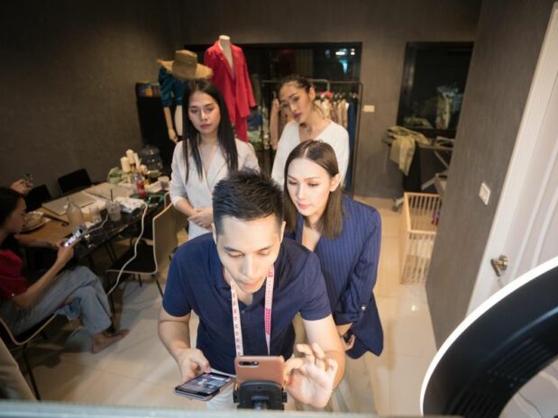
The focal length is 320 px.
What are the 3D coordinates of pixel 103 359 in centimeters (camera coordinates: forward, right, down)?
(214, -116, 100)

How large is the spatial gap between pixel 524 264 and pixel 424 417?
1.40 meters

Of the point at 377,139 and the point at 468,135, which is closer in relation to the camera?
the point at 468,135

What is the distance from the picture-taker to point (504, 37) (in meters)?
1.44

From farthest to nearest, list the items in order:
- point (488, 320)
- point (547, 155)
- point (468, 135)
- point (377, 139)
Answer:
point (377, 139)
point (468, 135)
point (547, 155)
point (488, 320)

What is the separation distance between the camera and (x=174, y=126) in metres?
3.60

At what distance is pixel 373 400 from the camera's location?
1.79m

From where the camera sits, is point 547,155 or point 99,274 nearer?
point 547,155

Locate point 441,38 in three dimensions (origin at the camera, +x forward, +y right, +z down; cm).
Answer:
(379, 199, -209)

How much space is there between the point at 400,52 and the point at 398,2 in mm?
560

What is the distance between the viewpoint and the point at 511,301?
13.4 inches

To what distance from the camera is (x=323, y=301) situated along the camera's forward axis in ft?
3.31

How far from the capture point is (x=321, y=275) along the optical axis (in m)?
1.03

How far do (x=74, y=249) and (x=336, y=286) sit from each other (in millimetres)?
1683

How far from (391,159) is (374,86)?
995mm

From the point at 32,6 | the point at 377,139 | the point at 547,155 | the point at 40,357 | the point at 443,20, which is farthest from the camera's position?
the point at 377,139

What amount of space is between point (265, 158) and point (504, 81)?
3.37m

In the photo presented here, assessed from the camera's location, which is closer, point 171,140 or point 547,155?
point 547,155

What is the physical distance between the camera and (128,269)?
239 cm

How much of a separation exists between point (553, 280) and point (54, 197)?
358cm

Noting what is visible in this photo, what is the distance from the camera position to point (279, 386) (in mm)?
623

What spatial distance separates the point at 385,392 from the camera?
6.10 ft

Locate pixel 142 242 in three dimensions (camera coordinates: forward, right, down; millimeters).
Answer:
(2715, -1143, 285)
